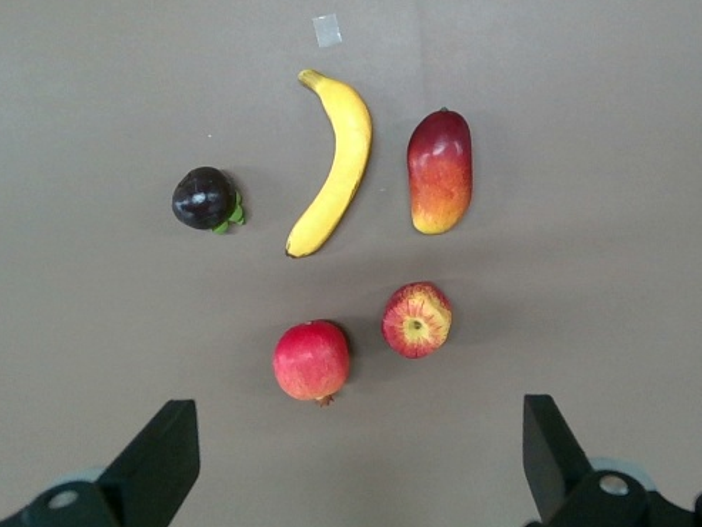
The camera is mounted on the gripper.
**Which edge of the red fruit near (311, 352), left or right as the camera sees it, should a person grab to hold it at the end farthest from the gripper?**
left

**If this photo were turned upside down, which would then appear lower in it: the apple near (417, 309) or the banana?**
the banana

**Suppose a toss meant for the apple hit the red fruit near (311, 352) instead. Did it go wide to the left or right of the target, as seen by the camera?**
left

